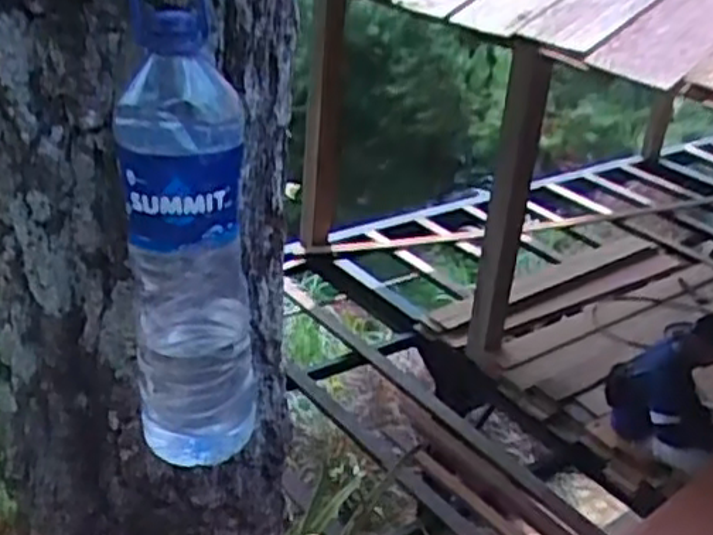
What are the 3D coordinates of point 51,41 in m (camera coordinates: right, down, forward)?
(-0.197, -0.146, 0.560)

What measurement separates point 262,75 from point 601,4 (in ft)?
1.207

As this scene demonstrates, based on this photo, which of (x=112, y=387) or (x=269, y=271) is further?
(x=269, y=271)

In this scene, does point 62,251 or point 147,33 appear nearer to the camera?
point 147,33

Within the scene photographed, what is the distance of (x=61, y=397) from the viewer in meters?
0.682

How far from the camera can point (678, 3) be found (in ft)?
2.589

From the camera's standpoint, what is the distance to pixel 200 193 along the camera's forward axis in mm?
532

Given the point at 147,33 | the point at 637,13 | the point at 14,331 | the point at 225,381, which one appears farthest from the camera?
the point at 637,13

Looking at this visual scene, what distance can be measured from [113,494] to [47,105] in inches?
12.48

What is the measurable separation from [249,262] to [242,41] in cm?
18.4

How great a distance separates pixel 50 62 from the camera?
1.866ft

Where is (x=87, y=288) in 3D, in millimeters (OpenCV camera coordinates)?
(-201, 15, 644)

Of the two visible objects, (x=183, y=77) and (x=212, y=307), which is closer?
(x=183, y=77)

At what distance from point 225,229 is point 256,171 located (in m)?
0.118

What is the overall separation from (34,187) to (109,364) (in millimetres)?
147

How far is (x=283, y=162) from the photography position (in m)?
0.710

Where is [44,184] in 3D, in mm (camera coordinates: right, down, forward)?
(-220, -58, 612)

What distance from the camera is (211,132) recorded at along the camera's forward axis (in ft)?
1.745

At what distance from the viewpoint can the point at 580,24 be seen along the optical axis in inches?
31.57

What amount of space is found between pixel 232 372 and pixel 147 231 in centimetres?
13.3

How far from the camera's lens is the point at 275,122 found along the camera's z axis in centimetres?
67.5

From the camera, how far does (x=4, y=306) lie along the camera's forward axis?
68.9cm

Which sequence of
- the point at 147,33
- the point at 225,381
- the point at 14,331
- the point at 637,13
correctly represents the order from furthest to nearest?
the point at 637,13 > the point at 14,331 > the point at 225,381 > the point at 147,33
